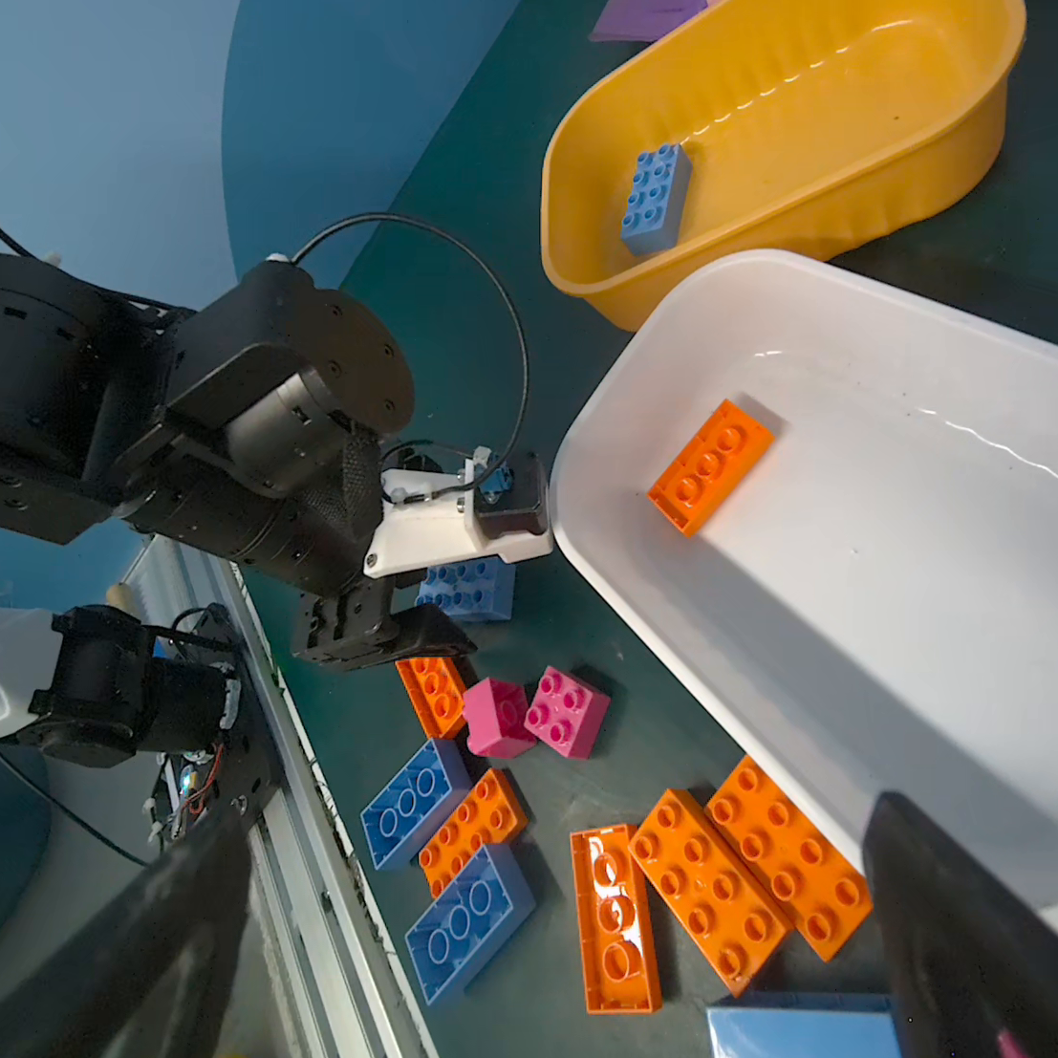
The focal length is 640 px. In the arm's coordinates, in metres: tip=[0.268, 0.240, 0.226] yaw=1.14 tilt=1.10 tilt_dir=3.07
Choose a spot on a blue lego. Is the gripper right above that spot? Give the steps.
Blue lego: pixel (477, 912)
Spot straight below the gripper: (851, 845)
Gap right in the image: about -0.172 m
Gap up in the image: about -0.024 m
Image right, in the arm's axes = (cos(yaw), sin(yaw)) = (cos(1.14), sin(1.14)) = (0.418, 0.909)
Image up, in the arm's axes = (-sin(yaw), cos(yaw)) = (-0.909, 0.418)
Move = gap right * image right + gap up * image up = -0.172 * (0.418, 0.909) + (-0.024) * (-0.909, 0.418) = (-0.050, -0.166) m
New position = tip + move = (0.268, 0.240) + (-0.050, -0.166) = (0.218, 0.074) m
Length of the move = sqrt((-0.050)^2 + (-0.166)^2) = 0.173 m
Lined up (within 0.02 m)? 0.173 >= 0.02, so no
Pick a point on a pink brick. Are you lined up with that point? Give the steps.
Pink brick: pixel (567, 709)
Spot straight below the gripper: (851, 845)
Gap right in the image: about -0.115 m
Gap up in the image: about 0.057 m
Image right, in the arm's axes = (cos(yaw), sin(yaw)) = (cos(1.14), sin(1.14)) = (0.418, 0.909)
Image up, in the arm's axes = (-sin(yaw), cos(yaw)) = (-0.909, 0.418)
Move = gap right * image right + gap up * image up = -0.115 * (0.418, 0.909) + 0.057 * (-0.909, 0.418) = (-0.100, -0.081) m
New position = tip + move = (0.268, 0.240) + (-0.100, -0.081) = (0.168, 0.159) m
Length of the move = sqrt((-0.100)^2 + (-0.081)^2) = 0.129 m
Lined up (within 0.02 m)? 0.129 >= 0.02, so no
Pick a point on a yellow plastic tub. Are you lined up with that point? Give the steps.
Yellow plastic tub: pixel (828, 88)
Spot straight below the gripper: (851, 845)
Gap right in the image: about 0.074 m (measured parallel to the ground, though from here the point appears left of the landing spot)
Gap up in the image: about 0.374 m
Image right, in the arm's axes = (cos(yaw), sin(yaw)) = (cos(1.14), sin(1.14)) = (0.418, 0.909)
Image up, in the arm's axes = (-sin(yaw), cos(yaw)) = (-0.909, 0.418)
Move = gap right * image right + gap up * image up = 0.074 * (0.418, 0.909) + 0.374 * (-0.909, 0.418) = (-0.309, 0.224) m
New position = tip + move = (0.268, 0.240) + (-0.309, 0.224) = (-0.041, 0.464) m
Length of the move = sqrt((-0.309)^2 + 0.224^2) = 0.382 m
Lined up (within 0.02 m)? 0.382 >= 0.02, so no
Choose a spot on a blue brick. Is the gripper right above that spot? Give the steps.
Blue brick: pixel (662, 171)
Spot straight below the gripper: (851, 845)
Gap right in the image: about -0.026 m
Gap up in the image: about 0.354 m
Image right, in the arm's axes = (cos(yaw), sin(yaw)) = (cos(1.14), sin(1.14)) = (0.418, 0.909)
Image up, in the arm's axes = (-sin(yaw), cos(yaw)) = (-0.909, 0.418)
Move = gap right * image right + gap up * image up = -0.026 * (0.418, 0.909) + 0.354 * (-0.909, 0.418) = (-0.333, 0.124) m
New position = tip + move = (0.268, 0.240) + (-0.333, 0.124) = (-0.065, 0.364) m
Length of the move = sqrt((-0.333)^2 + 0.124^2) = 0.355 m
Lined up (within 0.02 m)? 0.355 >= 0.02, so no
